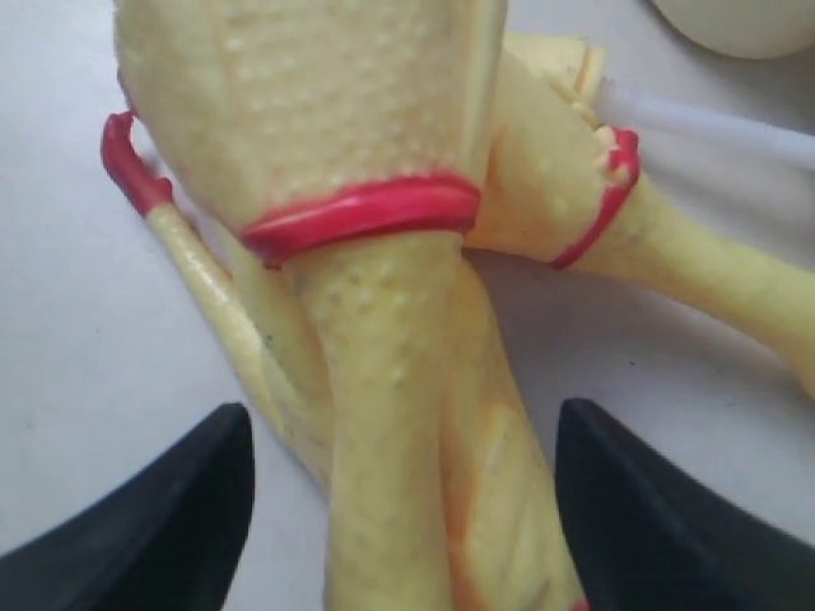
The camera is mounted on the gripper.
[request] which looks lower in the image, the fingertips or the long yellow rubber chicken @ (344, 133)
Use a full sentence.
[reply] In the image, the fingertips appear lower than the long yellow rubber chicken @ (344, 133).
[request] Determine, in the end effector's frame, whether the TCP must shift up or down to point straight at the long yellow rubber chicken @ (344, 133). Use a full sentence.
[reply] In the gripper's frame, pointing straight at the long yellow rubber chicken @ (344, 133) requires the gripper to move up.
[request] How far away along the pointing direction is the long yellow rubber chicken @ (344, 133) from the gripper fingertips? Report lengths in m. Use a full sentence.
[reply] Along the gripper's pointing direction, the long yellow rubber chicken @ (344, 133) lies ahead of the fingertips by 0.015 meters.
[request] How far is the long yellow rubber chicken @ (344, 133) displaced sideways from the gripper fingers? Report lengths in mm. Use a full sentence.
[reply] The left/right displacement of the long yellow rubber chicken @ (344, 133) relative to the tool tip is 10 millimeters left.
